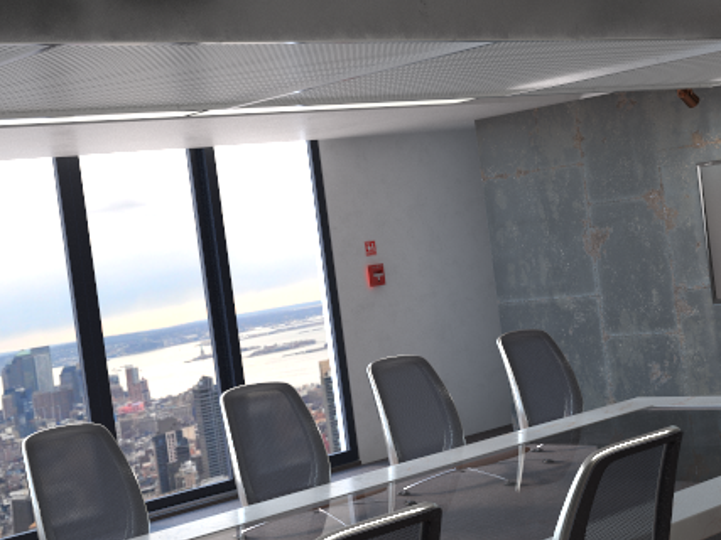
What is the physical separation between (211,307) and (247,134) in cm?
150

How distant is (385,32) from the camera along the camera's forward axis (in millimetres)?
4267

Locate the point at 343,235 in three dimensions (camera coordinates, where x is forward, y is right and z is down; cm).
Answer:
(1173, -14, -27)

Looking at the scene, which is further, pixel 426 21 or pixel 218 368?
pixel 218 368

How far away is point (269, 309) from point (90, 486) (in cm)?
545

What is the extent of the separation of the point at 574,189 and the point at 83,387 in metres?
3.82

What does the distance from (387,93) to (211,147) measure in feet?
16.3

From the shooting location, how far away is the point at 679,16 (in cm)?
531

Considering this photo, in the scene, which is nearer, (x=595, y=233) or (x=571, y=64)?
(x=571, y=64)

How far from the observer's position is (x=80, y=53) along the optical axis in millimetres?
3831

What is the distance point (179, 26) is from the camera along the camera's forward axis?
375 centimetres

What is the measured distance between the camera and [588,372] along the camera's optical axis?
1108 cm

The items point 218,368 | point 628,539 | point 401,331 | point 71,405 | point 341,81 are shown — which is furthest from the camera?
point 401,331

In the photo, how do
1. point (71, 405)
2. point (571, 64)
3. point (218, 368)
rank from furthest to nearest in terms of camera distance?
point (218, 368) → point (71, 405) → point (571, 64)

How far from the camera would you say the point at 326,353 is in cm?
1155

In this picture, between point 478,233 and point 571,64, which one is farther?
point 478,233

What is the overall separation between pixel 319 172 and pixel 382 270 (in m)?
0.96

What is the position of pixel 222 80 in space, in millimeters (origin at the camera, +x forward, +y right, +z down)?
(4836, -449, -613)

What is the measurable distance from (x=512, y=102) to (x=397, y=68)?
17.3ft

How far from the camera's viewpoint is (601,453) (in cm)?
374

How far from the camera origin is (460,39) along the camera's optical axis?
4.49 meters

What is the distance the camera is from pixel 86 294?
10102 mm

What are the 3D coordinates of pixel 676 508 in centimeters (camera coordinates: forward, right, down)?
(487, 102, 77)
